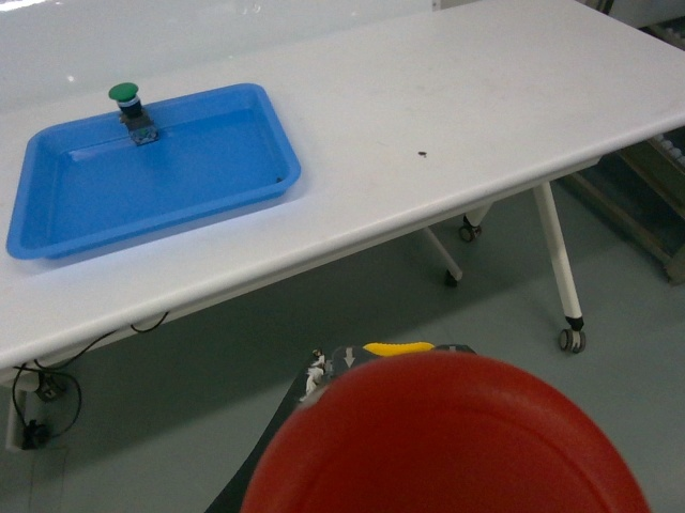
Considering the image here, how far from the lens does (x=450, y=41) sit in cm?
77.4

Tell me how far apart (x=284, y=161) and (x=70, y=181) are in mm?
291

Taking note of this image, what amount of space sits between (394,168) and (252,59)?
391 millimetres

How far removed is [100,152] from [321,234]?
36.1 cm

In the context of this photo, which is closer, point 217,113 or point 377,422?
point 377,422

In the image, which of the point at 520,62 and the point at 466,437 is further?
the point at 520,62

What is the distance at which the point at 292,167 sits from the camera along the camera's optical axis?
0.516 m

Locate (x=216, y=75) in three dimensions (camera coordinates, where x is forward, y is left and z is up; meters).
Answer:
(0.728, 0.232, 0.328)

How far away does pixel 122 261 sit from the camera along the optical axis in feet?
1.565

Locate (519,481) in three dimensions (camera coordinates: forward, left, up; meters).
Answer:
(0.069, -0.027, -0.035)

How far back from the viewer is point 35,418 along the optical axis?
1092mm

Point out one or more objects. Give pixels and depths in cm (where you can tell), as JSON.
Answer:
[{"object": "worktop", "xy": [428, 96], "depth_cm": 66.1}, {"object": "red button", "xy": [445, 438]}]

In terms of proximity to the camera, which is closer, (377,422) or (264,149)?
(377,422)

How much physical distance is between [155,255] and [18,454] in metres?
0.965

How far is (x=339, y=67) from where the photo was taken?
28.57 inches

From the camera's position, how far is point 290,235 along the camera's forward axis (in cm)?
48.9

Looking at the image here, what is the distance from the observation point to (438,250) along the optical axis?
1.300 m

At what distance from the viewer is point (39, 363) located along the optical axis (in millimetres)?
440
